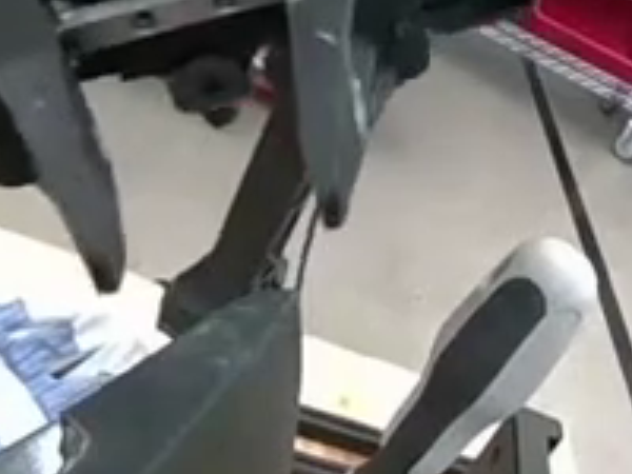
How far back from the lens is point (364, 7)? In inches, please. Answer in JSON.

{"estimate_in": 9.0}

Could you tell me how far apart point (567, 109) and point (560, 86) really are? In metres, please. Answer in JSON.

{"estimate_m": 0.168}

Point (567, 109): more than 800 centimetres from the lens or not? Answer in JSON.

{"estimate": false}

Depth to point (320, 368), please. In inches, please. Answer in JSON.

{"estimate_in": 38.9}

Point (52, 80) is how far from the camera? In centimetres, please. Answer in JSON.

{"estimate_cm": 22.7}

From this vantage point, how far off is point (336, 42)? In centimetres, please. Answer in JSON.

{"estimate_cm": 21.5}

